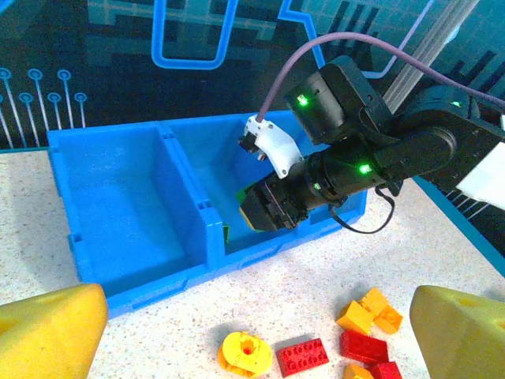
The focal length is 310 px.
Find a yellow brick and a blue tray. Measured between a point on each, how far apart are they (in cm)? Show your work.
Yellow brick: pixel (357, 319), depth ~ 44.5 cm
Blue tray: pixel (147, 189), depth ~ 51.8 cm
Difference in the image plane ~ 37.9 cm
Depth difference = 51.8 - 44.5 = 7.3 cm
Distance = sqrt(difference in the image plane**2 + depth difference**2) = sqrt(37.9**2 + 7.3**2) = 38.6 cm
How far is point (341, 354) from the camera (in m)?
0.430
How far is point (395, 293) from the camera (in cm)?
53.4
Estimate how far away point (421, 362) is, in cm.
46.2
